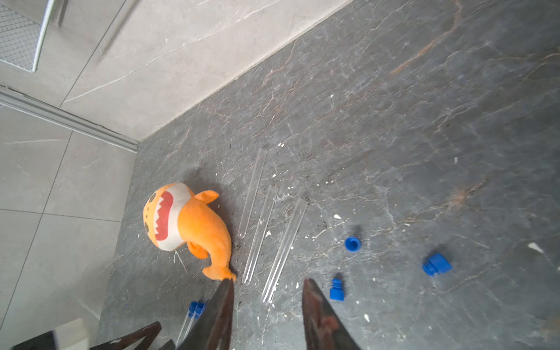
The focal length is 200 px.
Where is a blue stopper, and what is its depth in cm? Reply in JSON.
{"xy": [436, 265], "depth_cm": 18.1}
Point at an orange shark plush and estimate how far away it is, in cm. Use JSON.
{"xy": [179, 219], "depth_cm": 33.6}
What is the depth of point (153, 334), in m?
0.271
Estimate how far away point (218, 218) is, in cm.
34.8
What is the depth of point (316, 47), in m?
0.353
